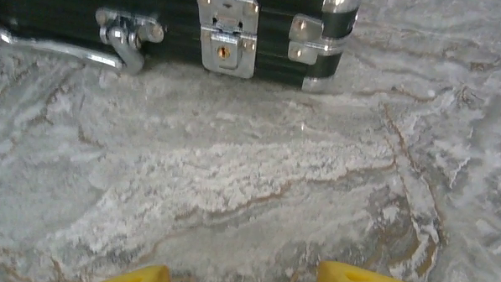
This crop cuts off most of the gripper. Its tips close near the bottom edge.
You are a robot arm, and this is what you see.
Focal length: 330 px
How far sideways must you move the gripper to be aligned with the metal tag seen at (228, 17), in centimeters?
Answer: left 0.6
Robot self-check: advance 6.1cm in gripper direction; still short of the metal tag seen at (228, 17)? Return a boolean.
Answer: True
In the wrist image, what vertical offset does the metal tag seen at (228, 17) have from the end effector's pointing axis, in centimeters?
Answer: up 6.6
